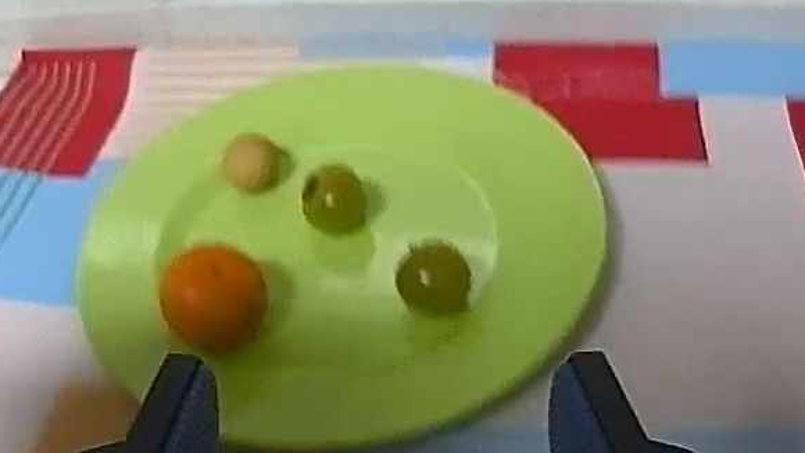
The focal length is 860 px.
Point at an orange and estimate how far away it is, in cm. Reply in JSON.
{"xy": [213, 293], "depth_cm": 30.2}
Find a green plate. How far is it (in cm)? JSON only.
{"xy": [458, 161], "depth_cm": 38.4}
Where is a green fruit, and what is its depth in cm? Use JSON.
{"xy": [436, 275], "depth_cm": 30.9}
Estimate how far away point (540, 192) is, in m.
0.35
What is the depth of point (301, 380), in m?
0.30
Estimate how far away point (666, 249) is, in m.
0.34
